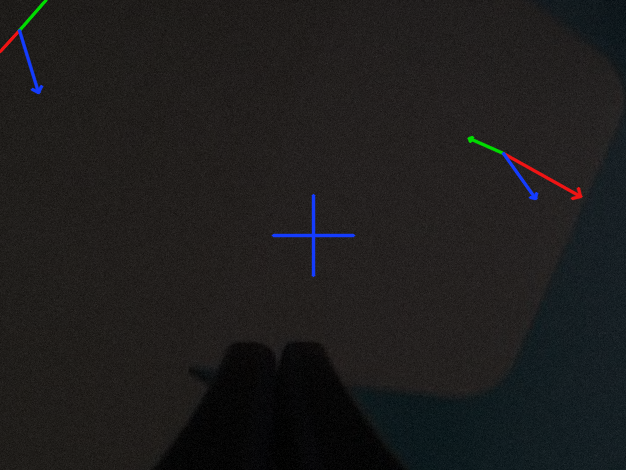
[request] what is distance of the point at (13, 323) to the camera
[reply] Roughly 314 mm from the viewpoint.
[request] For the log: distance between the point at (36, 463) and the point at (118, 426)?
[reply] 33 mm or so.
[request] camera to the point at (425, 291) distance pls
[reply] The camera is 297 mm from the point at (425, 291).
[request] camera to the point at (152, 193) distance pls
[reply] Estimated at 306 mm.
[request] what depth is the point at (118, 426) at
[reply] I'd estimate 311 mm.
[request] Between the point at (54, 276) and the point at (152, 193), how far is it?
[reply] Roughly 47 mm.
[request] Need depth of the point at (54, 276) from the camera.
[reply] That's 312 mm.
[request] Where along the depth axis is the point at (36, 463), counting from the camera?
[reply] It's 314 mm away.
